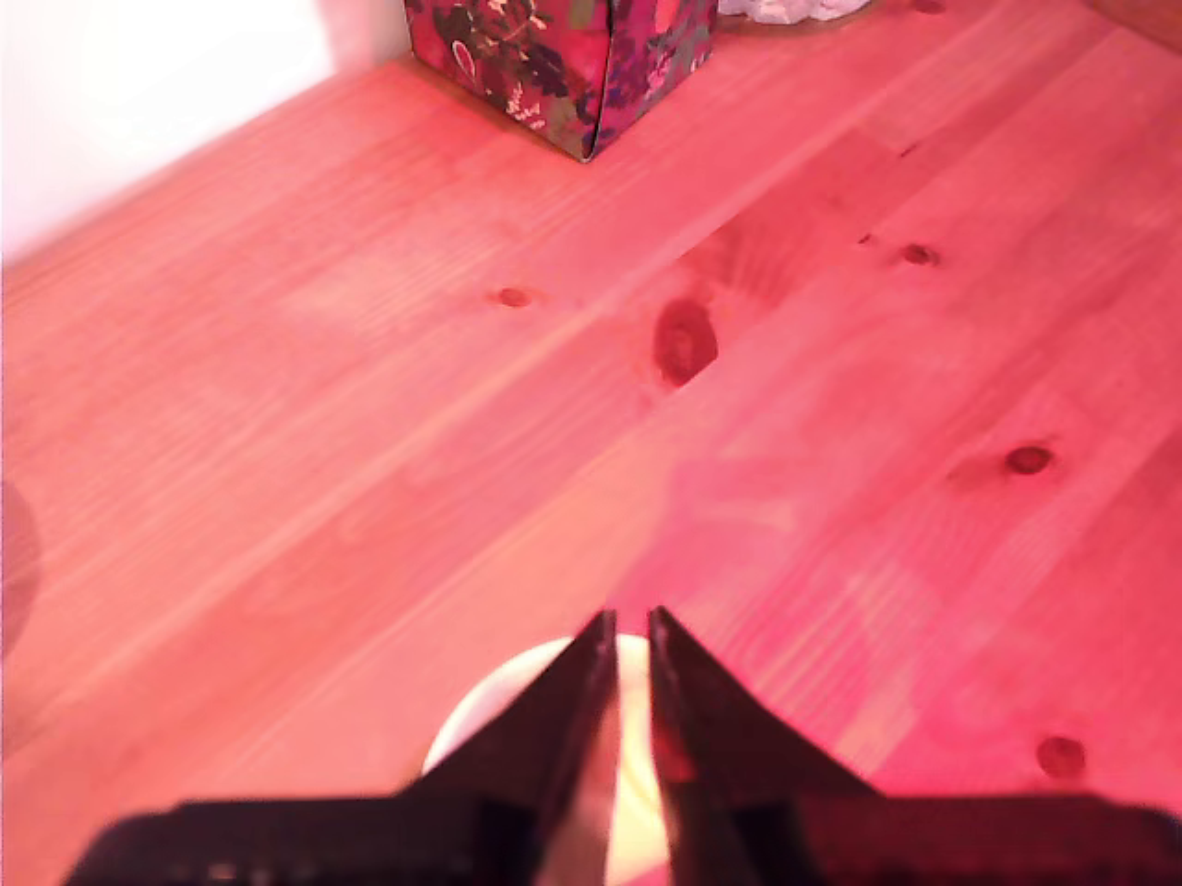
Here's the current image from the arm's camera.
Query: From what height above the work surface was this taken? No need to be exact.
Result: 271 mm
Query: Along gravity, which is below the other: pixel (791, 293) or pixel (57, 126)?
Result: pixel (791, 293)
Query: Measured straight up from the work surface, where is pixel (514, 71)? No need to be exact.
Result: 28 mm
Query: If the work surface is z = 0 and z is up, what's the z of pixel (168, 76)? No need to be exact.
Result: 37 mm
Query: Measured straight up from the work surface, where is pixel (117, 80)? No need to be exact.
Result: 46 mm
